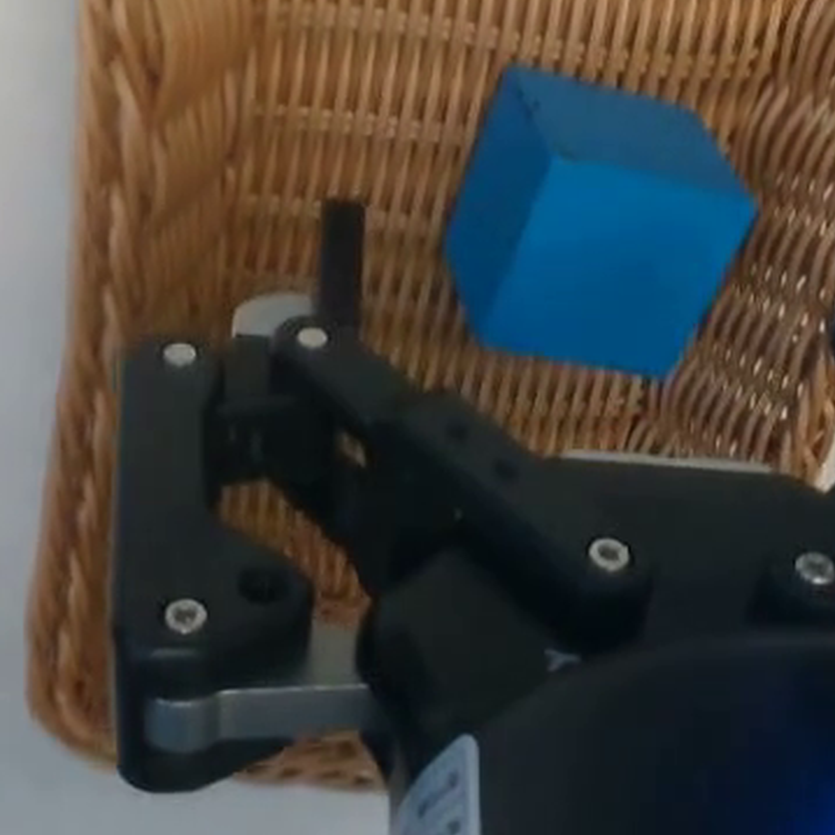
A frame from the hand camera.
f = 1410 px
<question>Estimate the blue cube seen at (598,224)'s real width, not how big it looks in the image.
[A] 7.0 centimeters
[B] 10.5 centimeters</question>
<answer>A</answer>
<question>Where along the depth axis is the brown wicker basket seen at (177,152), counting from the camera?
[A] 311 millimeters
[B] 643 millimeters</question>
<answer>A</answer>
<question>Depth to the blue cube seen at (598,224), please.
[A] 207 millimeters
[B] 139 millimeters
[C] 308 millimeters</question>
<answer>C</answer>
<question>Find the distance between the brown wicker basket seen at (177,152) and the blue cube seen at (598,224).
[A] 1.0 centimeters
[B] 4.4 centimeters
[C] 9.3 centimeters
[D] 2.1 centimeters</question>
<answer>C</answer>
